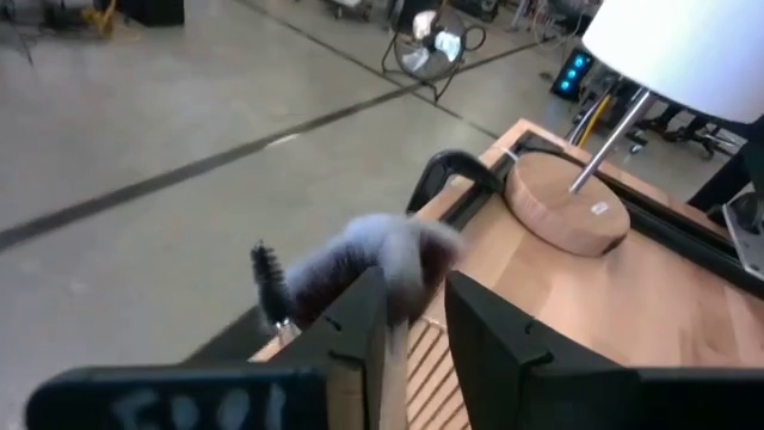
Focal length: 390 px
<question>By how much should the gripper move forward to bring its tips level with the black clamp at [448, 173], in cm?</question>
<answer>30.8cm.</answer>
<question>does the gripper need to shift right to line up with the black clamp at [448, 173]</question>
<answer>yes</answer>
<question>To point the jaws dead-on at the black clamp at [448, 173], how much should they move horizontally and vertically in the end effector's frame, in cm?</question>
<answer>5.6cm to the right and 4.0cm down.</answer>
